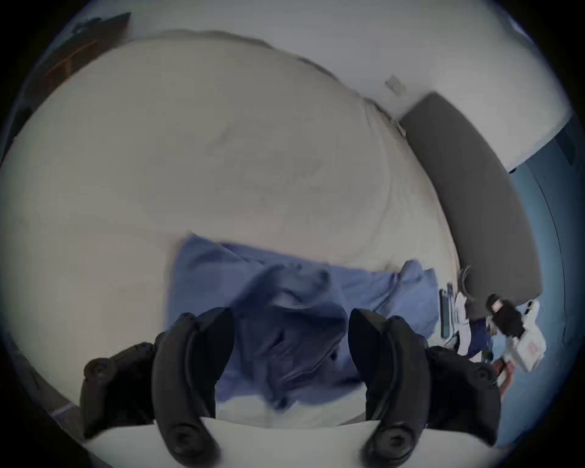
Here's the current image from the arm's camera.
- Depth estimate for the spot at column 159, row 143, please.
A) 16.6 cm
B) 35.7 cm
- A) 16.6 cm
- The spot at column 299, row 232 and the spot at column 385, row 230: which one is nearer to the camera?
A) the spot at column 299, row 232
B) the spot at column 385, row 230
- A) the spot at column 299, row 232
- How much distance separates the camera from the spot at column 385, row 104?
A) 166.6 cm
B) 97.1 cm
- B) 97.1 cm
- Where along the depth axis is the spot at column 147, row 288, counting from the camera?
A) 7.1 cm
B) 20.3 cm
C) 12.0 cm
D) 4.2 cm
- C) 12.0 cm
